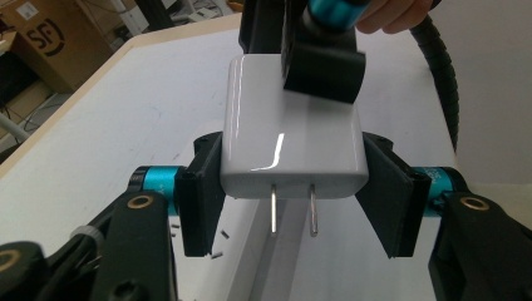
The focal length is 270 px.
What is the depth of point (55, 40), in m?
2.09
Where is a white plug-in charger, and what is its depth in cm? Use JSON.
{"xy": [292, 148], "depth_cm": 9.0}
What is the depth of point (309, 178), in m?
0.09
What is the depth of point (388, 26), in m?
0.17
